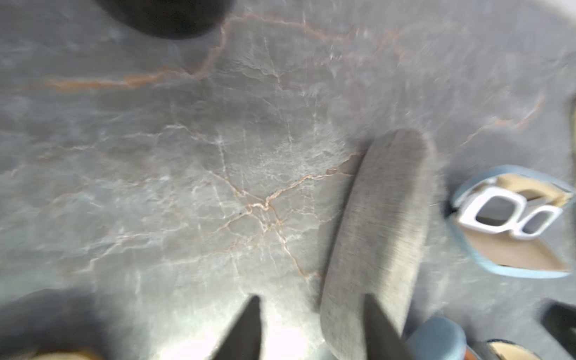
1. The case at x=379, y=239 is how far from the camera (millimetres)? Tell me briefly.
I'd say 155 mm.
2. I want to know how far the spot at x=238, y=135 is from the camera. (in millimetres) Tell me briefly.
It's about 168 mm away.
3. I'd like the distance from the camera to the spot at x=270, y=119. (in millimetres) Tell me briefly.
Close to 174 mm.
4. Estimate how far the case at x=379, y=239 lies from the spot at x=238, y=135 in the physical scene. (in millimetres) Tell me briefly.
The distance is about 117 mm.
5. I need the actual distance from the spot at x=323, y=23 to the spot at x=491, y=110, not the on-screen one. (in millimetres) Tell me briefly.
That's roughly 219 mm.
6. How much is the distance from the spot at x=268, y=112 to the spot at x=270, y=119 (millimetres)? Tell me briefly.
About 5 mm.
